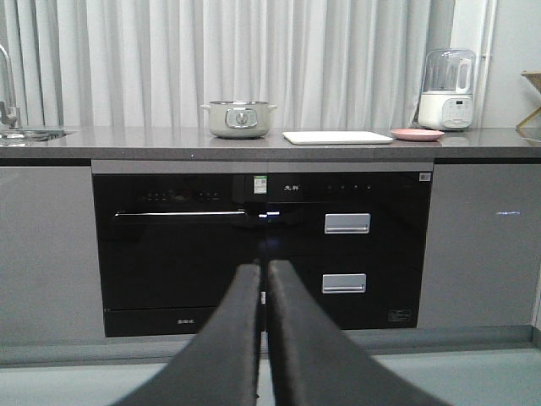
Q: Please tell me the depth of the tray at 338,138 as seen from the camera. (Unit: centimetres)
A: The tray at 338,138 sits about 160.1 centimetres away.
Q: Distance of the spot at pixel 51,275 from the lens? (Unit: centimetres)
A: Close to 144.9 centimetres.
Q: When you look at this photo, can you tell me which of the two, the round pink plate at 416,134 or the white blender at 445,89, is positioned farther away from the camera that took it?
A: The white blender is the more distant one.
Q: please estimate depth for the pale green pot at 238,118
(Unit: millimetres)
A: That's 1523 millimetres.
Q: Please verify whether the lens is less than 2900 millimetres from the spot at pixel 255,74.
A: Yes.
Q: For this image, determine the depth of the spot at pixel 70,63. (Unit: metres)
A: It's roughly 1.897 metres from the lens.
